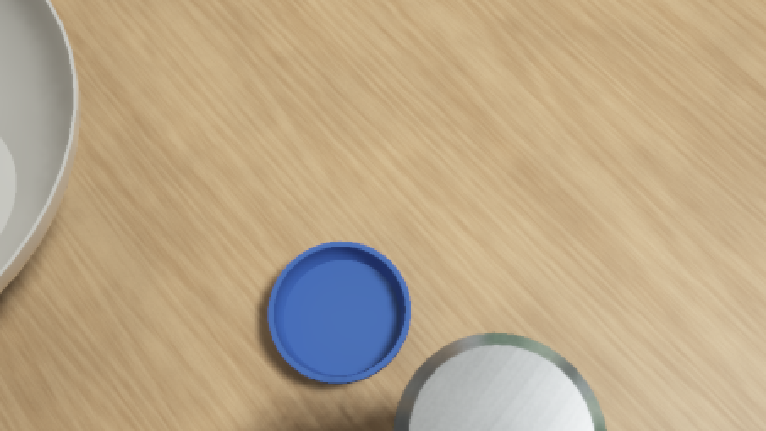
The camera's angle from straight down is 20 deg.
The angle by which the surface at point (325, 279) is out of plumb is 90 deg.
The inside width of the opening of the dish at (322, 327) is 2 in.
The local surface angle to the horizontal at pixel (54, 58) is 59 deg.
